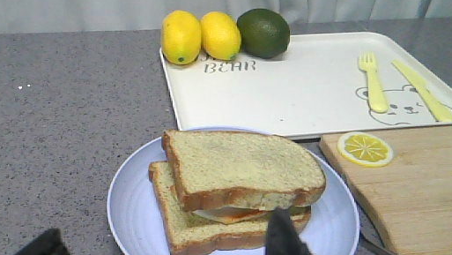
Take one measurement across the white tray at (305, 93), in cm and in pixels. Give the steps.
True span ≈ 37.9 cm
Edges: (172, 100), (432, 73)
Span in the image = √((432 - 172)² + (100 - 73)²) = 261 px
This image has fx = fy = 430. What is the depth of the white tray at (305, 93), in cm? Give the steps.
Distance = focal length · true span / span in the image = 430 · 37.9 / 261 = 62.4 cm
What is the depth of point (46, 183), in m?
0.456
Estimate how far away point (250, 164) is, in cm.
39.5
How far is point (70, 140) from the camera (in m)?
0.512
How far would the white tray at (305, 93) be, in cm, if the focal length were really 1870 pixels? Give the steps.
Distance = focal length · true span / span in the image = 1870 · 37.9 / 261 = 271.5 cm
